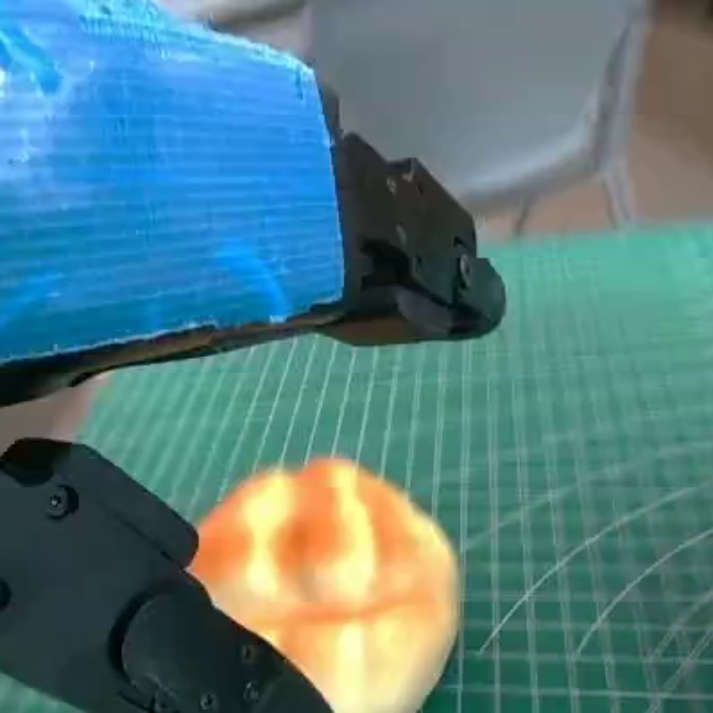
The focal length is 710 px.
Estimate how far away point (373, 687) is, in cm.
15.4
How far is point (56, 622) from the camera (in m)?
0.080
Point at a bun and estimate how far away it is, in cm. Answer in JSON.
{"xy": [335, 601], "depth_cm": 16.1}
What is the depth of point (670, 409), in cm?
24.2
